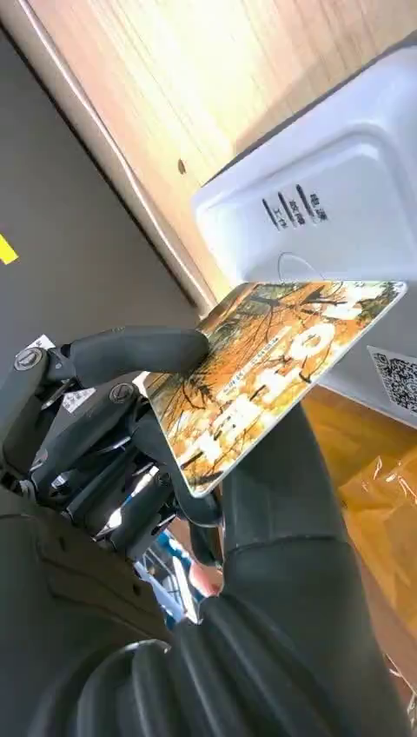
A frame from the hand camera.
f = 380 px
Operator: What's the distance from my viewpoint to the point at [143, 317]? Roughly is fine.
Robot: 356 mm
